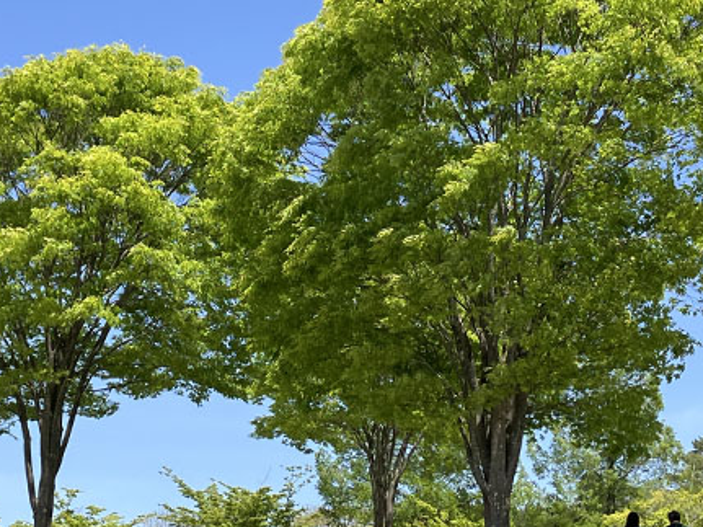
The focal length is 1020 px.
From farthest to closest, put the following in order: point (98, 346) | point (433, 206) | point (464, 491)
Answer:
1. point (464, 491)
2. point (98, 346)
3. point (433, 206)

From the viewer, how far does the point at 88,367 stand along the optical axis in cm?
3209

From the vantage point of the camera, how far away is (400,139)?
2281cm

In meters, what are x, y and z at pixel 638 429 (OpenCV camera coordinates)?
(7.17, 4.17, 26.09)

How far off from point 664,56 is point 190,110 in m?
16.0

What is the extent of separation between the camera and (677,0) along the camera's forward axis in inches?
901

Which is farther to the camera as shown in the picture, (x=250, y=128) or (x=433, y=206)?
(x=250, y=128)

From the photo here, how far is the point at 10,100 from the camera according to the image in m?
31.9

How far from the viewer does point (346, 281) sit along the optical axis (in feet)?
79.3

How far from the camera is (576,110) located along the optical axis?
22284 mm

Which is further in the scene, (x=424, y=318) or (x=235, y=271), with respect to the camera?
(x=235, y=271)

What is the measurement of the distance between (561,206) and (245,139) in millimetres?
8526

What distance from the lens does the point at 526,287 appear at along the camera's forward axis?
2243 centimetres

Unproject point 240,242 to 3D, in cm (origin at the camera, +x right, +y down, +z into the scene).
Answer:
(-307, -59, 2813)

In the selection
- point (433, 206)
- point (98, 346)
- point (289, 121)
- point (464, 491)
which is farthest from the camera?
point (464, 491)

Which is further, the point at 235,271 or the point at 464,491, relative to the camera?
the point at 464,491

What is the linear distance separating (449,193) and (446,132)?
3050 mm

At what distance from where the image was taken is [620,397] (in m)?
25.5

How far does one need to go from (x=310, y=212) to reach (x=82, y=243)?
346 inches

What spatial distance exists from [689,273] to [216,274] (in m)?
14.0

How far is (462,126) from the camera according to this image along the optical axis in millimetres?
24970

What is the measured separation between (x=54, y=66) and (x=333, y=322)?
14.4m

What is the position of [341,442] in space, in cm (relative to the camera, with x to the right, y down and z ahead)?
(-42, 743, 4242)
